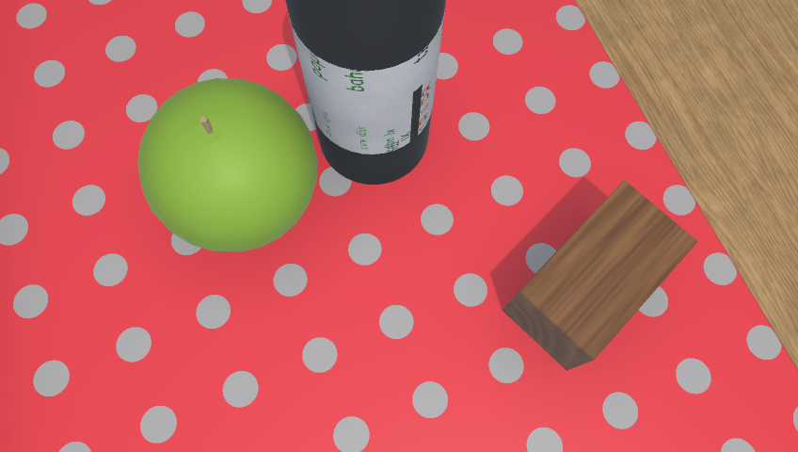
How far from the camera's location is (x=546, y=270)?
0.291m

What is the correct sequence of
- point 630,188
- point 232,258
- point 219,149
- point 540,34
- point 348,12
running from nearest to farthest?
point 348,12, point 219,149, point 630,188, point 232,258, point 540,34

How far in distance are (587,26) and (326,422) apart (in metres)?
0.264

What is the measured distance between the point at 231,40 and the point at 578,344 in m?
0.253

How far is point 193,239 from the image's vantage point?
29.6cm

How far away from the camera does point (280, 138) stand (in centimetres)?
28.7

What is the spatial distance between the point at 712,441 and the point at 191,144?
0.276 m

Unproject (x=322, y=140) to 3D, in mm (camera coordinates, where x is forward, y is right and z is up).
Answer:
(332, -39, 43)

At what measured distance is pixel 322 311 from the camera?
33.1cm

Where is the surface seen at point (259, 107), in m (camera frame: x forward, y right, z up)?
(0.288, -0.061, 0.052)

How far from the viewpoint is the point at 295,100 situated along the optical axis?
36.7 cm

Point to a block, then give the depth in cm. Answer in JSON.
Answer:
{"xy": [599, 277], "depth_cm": 29.1}

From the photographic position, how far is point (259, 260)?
339 mm

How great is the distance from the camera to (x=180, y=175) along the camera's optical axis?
0.277 m

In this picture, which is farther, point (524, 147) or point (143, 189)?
point (524, 147)

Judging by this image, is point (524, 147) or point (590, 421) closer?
point (590, 421)

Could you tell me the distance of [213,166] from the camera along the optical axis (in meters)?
0.275

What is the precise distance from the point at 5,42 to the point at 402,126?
248 millimetres
